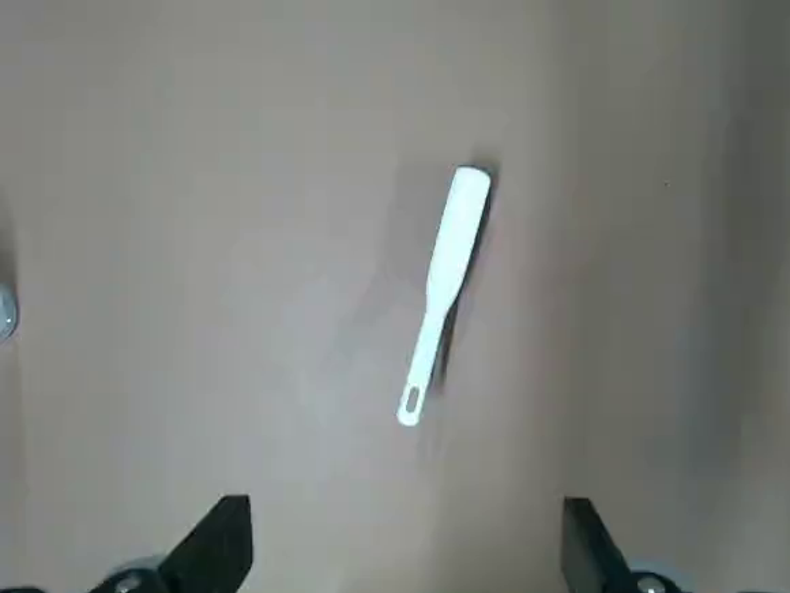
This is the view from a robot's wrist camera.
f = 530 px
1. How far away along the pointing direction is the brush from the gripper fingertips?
Roughly 42.4 centimeters.
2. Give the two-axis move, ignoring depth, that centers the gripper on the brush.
1.5 centimeters to the right and 7.9 centimeters up.
